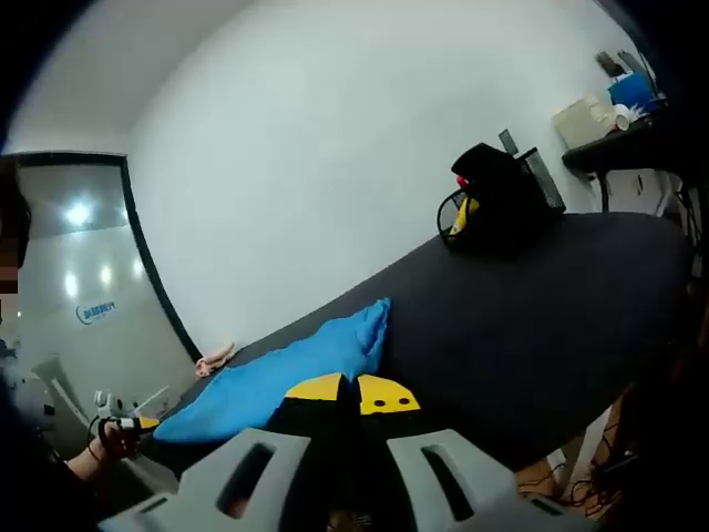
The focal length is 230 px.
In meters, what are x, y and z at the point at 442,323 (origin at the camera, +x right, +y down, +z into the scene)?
(0.089, 0.057, 0.216)

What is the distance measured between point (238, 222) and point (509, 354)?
926 millimetres

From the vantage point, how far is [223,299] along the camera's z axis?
91.3 centimetres

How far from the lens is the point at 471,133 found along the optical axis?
0.619m

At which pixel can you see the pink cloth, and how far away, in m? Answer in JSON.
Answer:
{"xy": [216, 357], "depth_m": 0.761}

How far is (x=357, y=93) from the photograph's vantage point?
0.662 metres

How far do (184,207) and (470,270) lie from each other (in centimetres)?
115.7

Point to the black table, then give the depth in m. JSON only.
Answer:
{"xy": [532, 321], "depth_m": 0.125}

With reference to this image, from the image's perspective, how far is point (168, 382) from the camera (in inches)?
30.77

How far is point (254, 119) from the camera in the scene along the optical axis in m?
0.741

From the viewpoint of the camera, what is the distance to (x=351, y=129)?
692 mm

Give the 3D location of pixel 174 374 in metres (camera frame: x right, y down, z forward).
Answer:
(-0.917, 0.556, 0.841)

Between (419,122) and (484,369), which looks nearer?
(484,369)

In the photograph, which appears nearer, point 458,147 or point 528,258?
point 528,258

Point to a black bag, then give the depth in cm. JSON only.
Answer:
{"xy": [499, 200], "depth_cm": 25.1}

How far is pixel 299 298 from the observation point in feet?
2.757

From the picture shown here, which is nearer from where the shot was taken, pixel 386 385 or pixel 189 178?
pixel 386 385

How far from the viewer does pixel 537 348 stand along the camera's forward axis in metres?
0.101

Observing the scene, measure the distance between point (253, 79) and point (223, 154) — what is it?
0.373m

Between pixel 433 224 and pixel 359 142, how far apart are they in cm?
36.3
